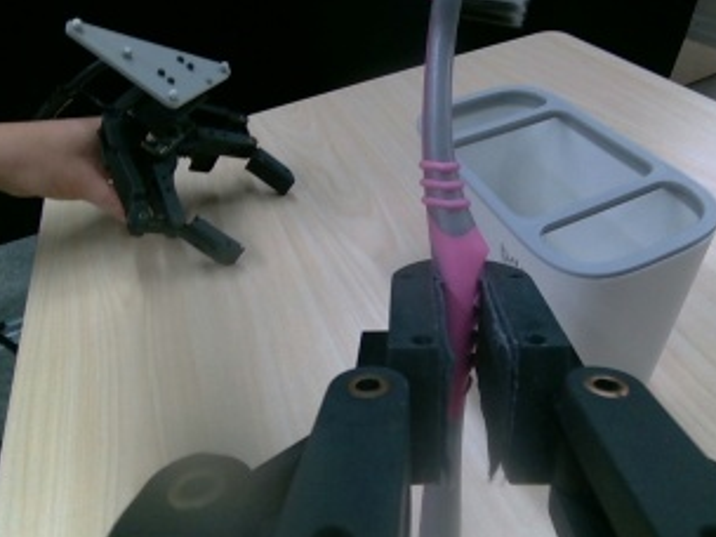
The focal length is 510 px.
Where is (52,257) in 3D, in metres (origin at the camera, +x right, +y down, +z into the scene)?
(-0.242, -0.008, 0.435)

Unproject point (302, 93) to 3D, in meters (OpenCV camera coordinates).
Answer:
(-0.123, -0.404, 1.200)

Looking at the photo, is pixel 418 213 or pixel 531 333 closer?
pixel 531 333

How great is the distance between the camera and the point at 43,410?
0.317 meters

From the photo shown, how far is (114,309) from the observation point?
374 millimetres

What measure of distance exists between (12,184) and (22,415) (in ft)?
0.556

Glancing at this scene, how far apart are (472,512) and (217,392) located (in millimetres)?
157

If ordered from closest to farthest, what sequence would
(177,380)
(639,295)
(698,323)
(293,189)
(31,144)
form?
(639,295), (698,323), (177,380), (31,144), (293,189)

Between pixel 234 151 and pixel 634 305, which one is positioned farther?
pixel 234 151

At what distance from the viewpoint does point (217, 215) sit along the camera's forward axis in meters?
0.440

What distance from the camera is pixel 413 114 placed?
516mm

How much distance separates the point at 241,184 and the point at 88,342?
0.603 feet

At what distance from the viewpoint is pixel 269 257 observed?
38.9cm

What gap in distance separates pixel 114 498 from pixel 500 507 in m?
0.189

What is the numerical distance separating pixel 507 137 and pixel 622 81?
33.0cm

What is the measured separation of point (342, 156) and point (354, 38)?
779mm

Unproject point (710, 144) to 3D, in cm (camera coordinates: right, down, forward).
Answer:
(29.1, -10.2, 39.4)

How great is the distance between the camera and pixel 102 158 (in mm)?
386

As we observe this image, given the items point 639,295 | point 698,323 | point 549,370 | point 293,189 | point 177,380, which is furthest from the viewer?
point 293,189

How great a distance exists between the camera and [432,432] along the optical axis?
78 mm

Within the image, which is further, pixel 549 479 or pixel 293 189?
pixel 293 189

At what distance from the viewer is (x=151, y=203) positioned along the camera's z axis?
1.206 ft

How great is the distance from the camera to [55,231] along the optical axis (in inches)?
18.19
